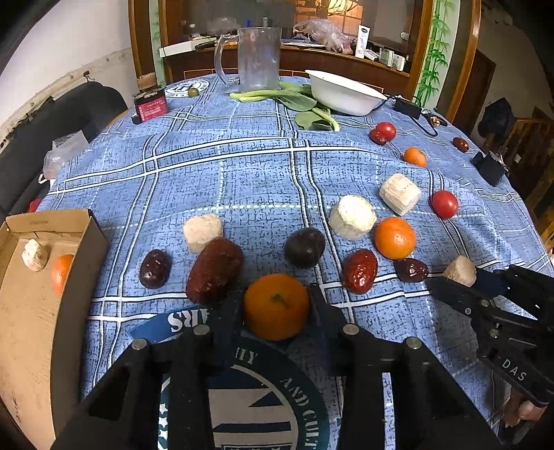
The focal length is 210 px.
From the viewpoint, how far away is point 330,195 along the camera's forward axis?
7.24 inches

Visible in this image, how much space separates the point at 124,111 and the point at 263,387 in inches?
53.92

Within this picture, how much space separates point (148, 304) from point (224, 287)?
2.25 inches

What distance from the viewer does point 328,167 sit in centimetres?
20.1

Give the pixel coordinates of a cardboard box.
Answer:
(20,311)

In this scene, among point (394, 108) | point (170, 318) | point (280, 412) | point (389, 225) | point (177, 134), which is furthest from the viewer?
point (394, 108)

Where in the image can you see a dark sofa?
(41, 131)

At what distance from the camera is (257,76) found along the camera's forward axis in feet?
1.023

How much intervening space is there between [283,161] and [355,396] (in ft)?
0.636

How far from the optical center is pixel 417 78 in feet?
1.928

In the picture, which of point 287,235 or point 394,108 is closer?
point 287,235

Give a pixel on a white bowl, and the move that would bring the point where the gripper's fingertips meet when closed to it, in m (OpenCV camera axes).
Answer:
[342,93], offset (0.103, -0.252, 0.135)

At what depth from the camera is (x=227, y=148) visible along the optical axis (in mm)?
191

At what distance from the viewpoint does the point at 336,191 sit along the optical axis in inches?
7.40

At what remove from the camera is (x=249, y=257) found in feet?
0.475

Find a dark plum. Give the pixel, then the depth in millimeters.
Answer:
(305, 248), 131 millimeters

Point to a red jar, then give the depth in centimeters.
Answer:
(150, 103), 25.8 centimeters

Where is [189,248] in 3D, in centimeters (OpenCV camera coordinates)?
(-6.0, 1.0, 13.9)

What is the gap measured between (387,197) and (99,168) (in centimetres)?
32.4

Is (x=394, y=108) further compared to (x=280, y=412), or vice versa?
(x=394, y=108)

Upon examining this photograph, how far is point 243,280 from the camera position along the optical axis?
5.27 inches

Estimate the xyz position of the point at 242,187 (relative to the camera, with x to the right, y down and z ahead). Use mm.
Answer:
(-31, -41, 187)

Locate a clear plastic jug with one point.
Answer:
[258,58]
